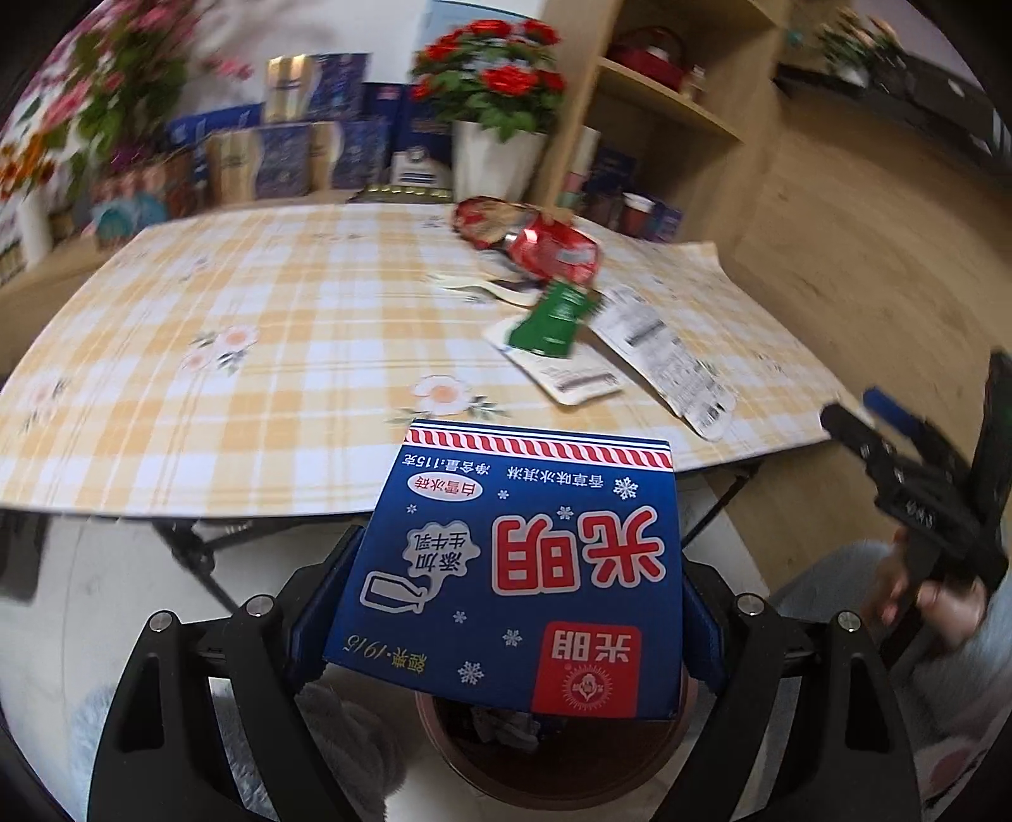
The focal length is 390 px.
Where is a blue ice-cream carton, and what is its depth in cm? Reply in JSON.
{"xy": [516, 570], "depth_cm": 7.9}
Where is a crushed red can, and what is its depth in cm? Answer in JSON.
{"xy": [554, 250], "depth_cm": 40.1}
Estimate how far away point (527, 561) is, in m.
0.08
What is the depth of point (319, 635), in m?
0.07
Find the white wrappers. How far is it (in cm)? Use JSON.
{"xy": [665, 355], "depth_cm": 33.3}
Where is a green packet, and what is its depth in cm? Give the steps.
Position in the image: (554, 313)
Opposite edges: (533, 308), (577, 332)
Apparent size = √((577 − 533)² + (332 − 308)²) = 50 px
Actual size ≈ 3.8 cm
Depth = focal length × actual size ÷ apparent size = 390 × 3.8 ÷ 50 = 29.6 cm
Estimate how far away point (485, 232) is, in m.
0.44
